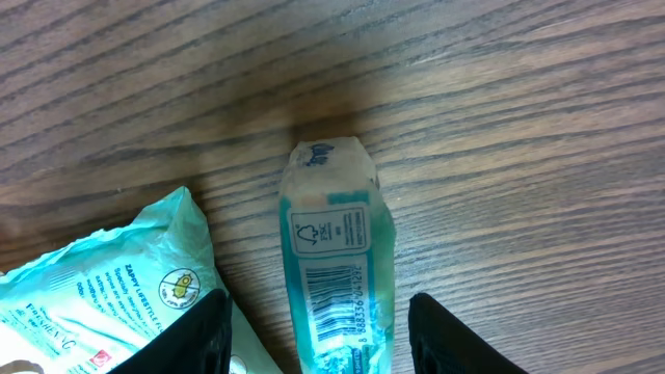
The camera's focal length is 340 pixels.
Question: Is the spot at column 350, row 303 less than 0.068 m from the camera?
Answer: Nope.

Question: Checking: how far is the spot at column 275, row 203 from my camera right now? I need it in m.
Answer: 0.132 m.

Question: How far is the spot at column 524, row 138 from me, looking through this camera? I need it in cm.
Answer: 12.5 cm.

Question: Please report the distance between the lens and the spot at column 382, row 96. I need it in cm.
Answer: 11.9 cm.

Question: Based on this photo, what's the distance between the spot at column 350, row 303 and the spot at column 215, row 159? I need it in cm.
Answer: 7.3 cm.

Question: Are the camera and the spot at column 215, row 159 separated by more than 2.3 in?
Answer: Yep.

